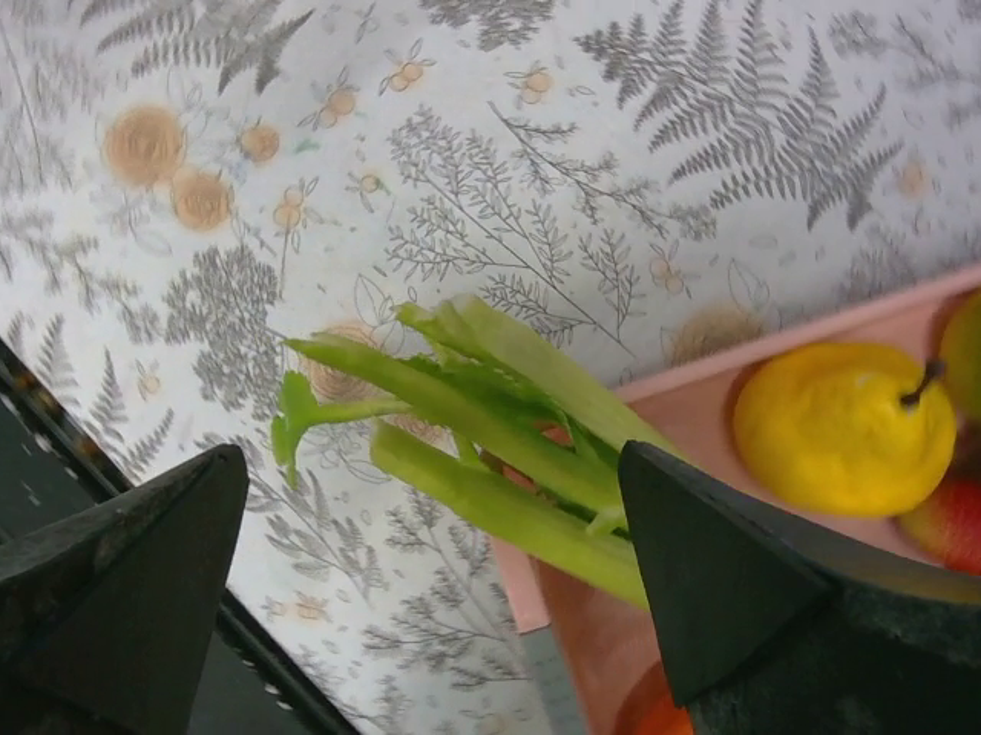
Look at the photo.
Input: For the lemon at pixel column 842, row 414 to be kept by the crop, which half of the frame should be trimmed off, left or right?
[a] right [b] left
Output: [b]
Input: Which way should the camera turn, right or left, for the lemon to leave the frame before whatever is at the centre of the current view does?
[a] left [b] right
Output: [a]
